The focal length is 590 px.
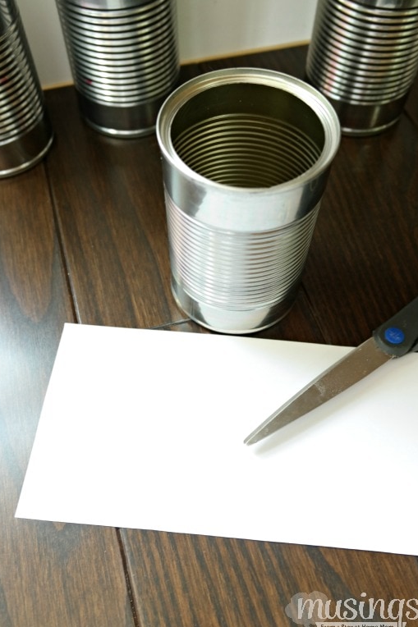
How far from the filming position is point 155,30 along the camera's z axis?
49cm

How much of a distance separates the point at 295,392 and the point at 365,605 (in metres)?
0.14

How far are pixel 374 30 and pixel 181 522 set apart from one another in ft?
1.36

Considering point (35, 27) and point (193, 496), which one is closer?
point (193, 496)

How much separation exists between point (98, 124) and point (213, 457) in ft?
1.12

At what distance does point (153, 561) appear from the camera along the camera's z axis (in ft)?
1.20

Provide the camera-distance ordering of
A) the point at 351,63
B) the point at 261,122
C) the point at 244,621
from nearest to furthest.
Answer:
the point at 244,621
the point at 261,122
the point at 351,63

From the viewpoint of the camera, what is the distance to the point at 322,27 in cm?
53

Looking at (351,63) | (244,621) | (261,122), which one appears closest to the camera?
(244,621)

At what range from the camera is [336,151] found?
1.14 feet

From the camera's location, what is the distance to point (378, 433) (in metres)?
0.41

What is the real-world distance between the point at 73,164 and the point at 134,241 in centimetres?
11

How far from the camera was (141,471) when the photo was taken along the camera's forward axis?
39cm

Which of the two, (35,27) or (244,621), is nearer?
(244,621)

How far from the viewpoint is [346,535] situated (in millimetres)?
372

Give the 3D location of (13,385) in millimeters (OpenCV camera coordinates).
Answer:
(-142, 52, 428)

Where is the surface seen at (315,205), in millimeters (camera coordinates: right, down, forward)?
(66, -67, 365)

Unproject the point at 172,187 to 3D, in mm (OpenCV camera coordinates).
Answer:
(-22, -76, 358)

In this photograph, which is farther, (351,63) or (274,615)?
(351,63)

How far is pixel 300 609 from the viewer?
0.35 meters

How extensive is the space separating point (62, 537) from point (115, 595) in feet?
0.16

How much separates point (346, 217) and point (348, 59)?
141mm

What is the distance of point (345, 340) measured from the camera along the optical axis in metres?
0.45
